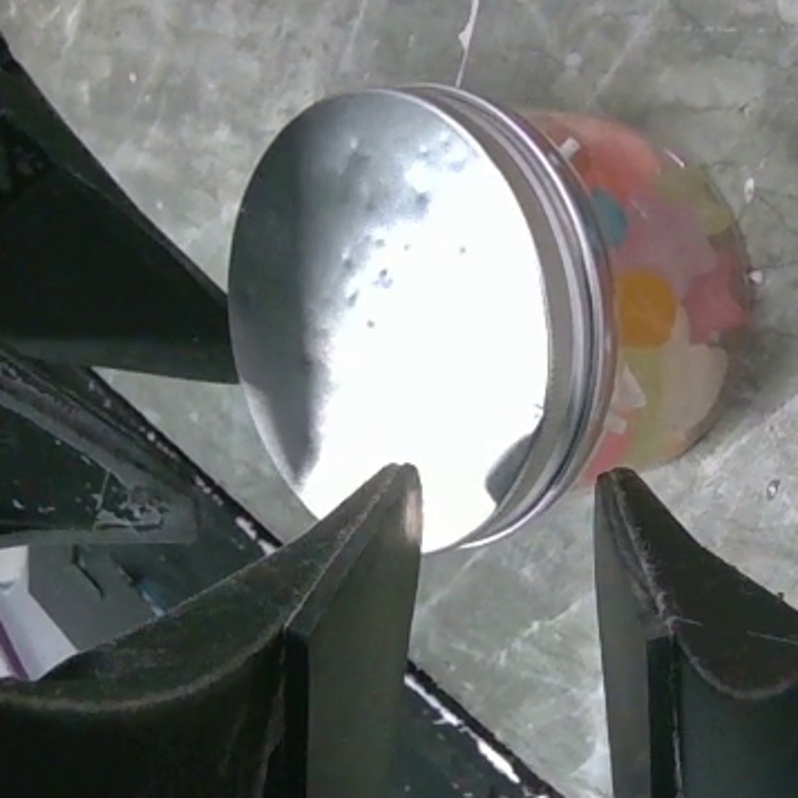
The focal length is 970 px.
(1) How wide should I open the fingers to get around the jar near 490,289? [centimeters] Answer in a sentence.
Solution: The real width of the jar near 490,289 is roughly 9.9cm.
